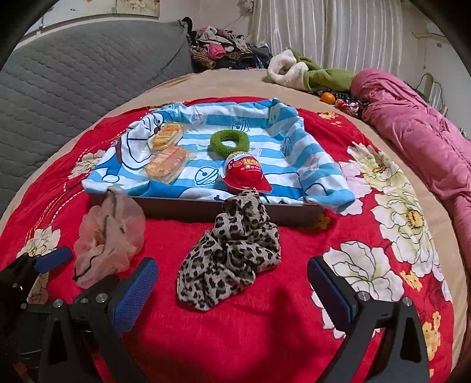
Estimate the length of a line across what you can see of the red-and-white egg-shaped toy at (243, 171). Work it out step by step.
Real span ≈ 4.6 cm
Edge pixels: (223, 171), (263, 172)
Apparent span = √((263 - 223)² + (172 - 171)²) = 40 px
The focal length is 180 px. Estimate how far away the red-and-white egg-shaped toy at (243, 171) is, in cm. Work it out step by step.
Distance = focal length · real span / apparent span = 180 · 4.6 / 40 = 20.7 cm
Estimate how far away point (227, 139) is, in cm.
30.9
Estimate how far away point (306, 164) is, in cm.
22.2
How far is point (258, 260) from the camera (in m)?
0.131
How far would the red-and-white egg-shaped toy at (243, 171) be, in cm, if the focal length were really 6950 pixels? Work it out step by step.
Distance = focal length · real span / apparent span = 6950 · 4.6 / 40 = 799.2 cm
